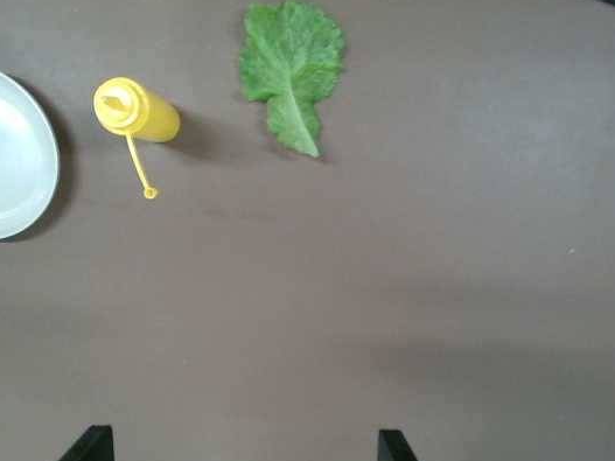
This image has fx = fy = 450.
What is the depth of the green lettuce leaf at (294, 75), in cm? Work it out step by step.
Physical span: about 11.4 cm
Endpoints: (239, 60), (335, 87)
Span in pixels = sqrt((335 - 239)^2 + (87 - 60)^2) = 100 px
Depth = focal length * physical span / span in pixels = 450 * 11.4 / 100 = 51.3 cm
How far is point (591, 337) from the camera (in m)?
0.58
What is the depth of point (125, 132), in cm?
39.6
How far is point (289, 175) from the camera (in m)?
0.54
